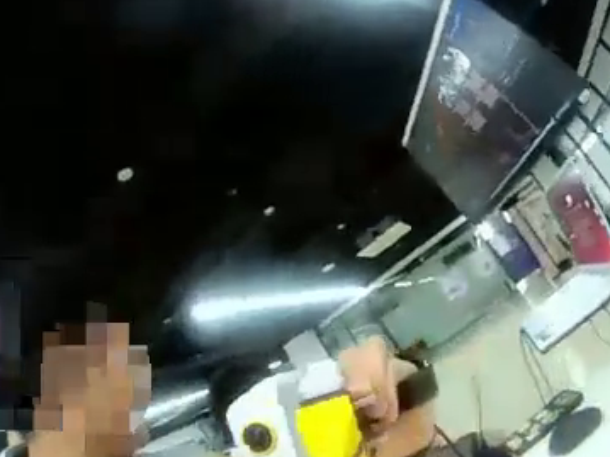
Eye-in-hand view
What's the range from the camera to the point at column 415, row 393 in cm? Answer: around 23 centimetres
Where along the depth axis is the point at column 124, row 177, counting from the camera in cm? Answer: around 216 centimetres
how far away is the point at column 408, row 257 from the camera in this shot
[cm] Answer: around 521 centimetres
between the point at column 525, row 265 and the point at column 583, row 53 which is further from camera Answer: the point at column 525, row 265
